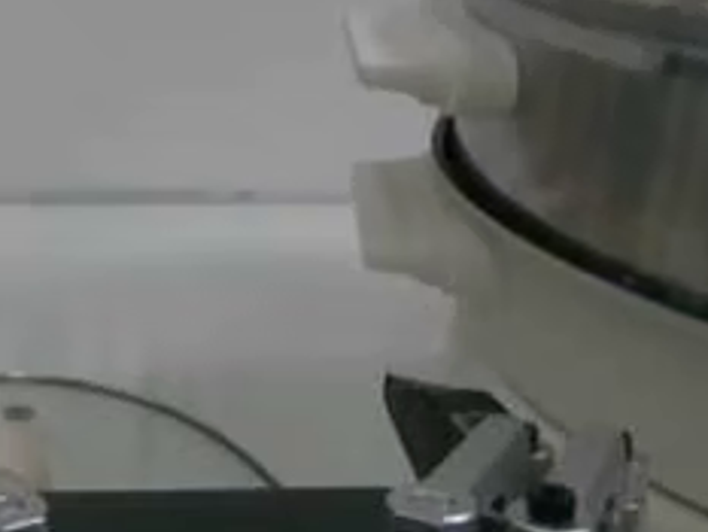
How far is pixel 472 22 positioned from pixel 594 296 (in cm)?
9.2

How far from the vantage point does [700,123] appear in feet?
0.845

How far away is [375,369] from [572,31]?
0.263m

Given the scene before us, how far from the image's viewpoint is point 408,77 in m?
0.304

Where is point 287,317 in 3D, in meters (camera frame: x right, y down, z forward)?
(-0.038, 0.028, 0.555)

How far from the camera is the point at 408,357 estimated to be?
1.736ft

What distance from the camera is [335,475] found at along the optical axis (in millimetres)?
437

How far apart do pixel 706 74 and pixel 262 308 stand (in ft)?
1.126

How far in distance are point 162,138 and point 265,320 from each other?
0.625 ft

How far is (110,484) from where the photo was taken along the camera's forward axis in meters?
0.408

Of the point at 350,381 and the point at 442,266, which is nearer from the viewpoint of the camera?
the point at 442,266

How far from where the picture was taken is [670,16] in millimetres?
259

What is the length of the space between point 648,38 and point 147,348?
321 mm

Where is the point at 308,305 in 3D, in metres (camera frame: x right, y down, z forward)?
(-0.027, 0.021, 0.568)

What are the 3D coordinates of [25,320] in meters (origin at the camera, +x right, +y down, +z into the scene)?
(-0.178, 0.031, 0.528)

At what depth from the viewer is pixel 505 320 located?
1.072ft

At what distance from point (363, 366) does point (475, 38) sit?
24.1cm

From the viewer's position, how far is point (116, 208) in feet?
2.208

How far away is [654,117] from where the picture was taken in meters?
0.265
